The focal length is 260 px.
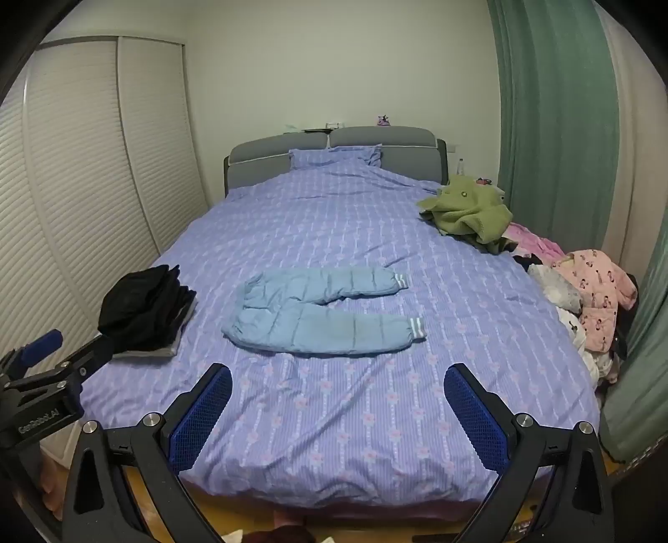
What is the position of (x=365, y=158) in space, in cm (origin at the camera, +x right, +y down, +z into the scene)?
(18.5, -92.9, 170.0)

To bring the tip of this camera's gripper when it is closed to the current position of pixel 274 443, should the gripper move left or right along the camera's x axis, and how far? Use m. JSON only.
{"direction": "left", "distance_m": 0.127}

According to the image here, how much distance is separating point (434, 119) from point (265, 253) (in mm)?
1921

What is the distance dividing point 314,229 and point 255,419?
32.72 inches

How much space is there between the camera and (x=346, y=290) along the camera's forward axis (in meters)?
0.730

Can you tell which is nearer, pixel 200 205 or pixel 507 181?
pixel 507 181

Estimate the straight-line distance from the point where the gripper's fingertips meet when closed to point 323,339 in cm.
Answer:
48.1

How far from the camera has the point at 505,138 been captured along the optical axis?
5.293ft

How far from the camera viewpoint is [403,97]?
1.710m

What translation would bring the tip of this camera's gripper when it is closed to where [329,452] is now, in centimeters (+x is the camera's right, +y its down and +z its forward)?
(-2.0, 27.3, 28.0)

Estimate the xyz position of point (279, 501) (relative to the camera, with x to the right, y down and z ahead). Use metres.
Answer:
(-0.121, 0.433, 0.374)

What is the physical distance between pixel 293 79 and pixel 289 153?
758 millimetres

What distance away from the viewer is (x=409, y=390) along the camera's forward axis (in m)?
0.497

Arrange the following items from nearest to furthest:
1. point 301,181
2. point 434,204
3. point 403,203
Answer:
point 434,204 < point 403,203 < point 301,181

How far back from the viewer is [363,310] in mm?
699

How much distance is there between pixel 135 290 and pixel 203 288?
0.904 ft

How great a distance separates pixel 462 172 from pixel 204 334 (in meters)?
2.408

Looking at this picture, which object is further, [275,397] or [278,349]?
[278,349]

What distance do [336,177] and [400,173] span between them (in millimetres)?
523

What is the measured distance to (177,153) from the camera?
1762 millimetres

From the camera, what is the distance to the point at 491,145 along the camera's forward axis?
183.3cm

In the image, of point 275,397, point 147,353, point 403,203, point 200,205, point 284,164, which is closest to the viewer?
point 275,397

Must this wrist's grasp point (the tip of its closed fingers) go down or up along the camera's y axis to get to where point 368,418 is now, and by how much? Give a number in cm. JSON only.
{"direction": "down", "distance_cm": 22.5}

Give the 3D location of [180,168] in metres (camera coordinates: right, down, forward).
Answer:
(-1.462, -1.081, 1.854)

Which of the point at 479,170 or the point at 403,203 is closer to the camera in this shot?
the point at 403,203

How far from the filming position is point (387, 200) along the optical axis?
1388 mm

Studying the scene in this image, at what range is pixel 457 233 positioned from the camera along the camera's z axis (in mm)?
969
